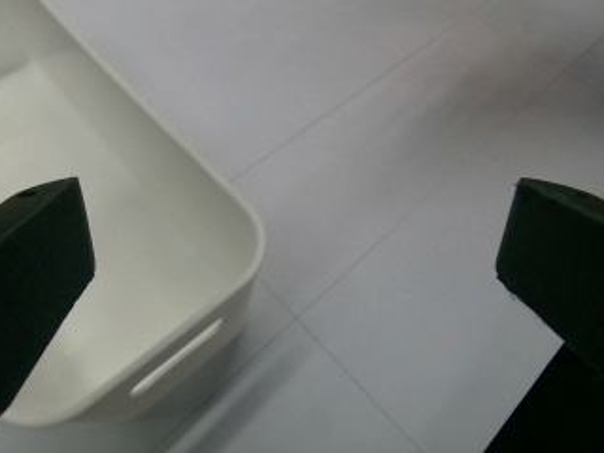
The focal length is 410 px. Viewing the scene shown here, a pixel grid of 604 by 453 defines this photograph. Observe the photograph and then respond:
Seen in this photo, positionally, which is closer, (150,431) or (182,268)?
(150,431)

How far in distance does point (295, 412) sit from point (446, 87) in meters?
0.259

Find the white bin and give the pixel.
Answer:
[180,221]

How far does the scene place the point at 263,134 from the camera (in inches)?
11.08

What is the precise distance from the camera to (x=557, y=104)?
32.8 cm

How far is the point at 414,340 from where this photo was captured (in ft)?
0.747

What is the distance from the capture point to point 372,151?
28.6cm

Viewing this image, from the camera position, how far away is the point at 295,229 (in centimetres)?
25.1

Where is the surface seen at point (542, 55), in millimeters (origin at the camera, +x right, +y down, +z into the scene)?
(198, -141, 354)

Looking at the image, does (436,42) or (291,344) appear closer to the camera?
(291,344)

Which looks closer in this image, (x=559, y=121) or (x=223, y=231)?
(x=223, y=231)

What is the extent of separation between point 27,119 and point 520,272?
301 mm

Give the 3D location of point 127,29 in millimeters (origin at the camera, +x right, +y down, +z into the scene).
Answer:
(-140, -158, 317)

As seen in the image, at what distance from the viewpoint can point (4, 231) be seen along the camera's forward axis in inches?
2.39

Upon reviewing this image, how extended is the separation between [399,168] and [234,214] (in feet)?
0.524

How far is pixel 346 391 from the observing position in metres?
0.211

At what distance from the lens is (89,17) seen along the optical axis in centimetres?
31.8

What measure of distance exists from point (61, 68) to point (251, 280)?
254mm
